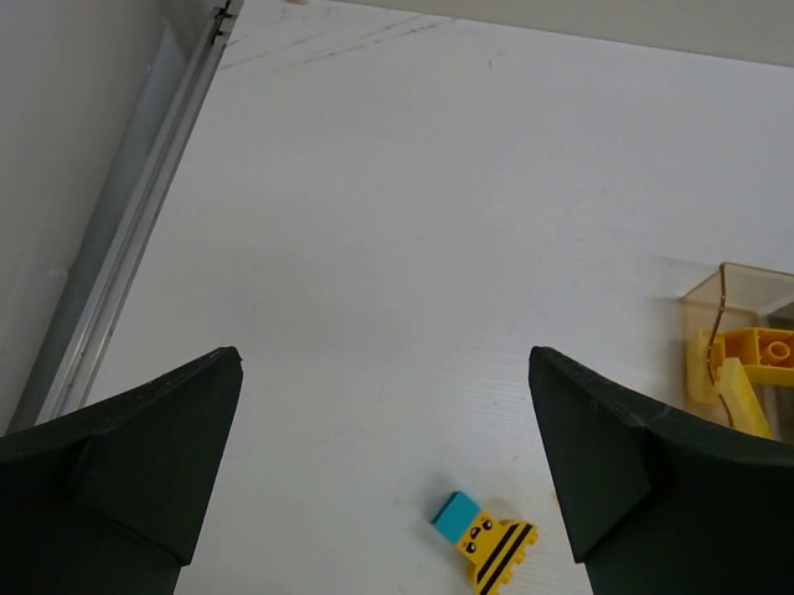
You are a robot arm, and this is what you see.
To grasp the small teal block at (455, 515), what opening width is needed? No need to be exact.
The true width of the small teal block at (455, 515) is 2 cm.
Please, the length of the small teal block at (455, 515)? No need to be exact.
A ruler laid along the small teal block at (455, 515) would read about 3 cm.
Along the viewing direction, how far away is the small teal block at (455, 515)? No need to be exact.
The small teal block at (455, 515) is at a depth of 34 cm.
